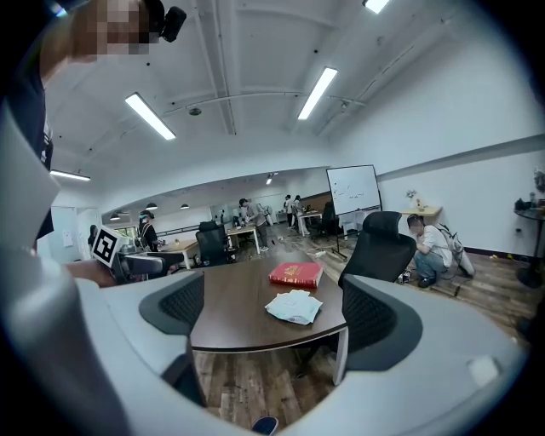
[request] Can you tell how far pixel <387, 247> is from the camera (m)? Number only.
[reply] 0.61
[request] which one is more distant pixel <237, 127> or pixel <362, 109>
[reply] pixel <237, 127>
[request] camera to pixel <165, 198> distance pls
I need it in m. Number only.
[reply] 4.12
[request] How far does pixel <343, 119> lie from the point of view of this shot (m)? Number only.
[reply] 2.74
[request] I need to know: is pixel <297, 322> nearer the camera than pixel <272, 119> is? True or false?
[reply] true
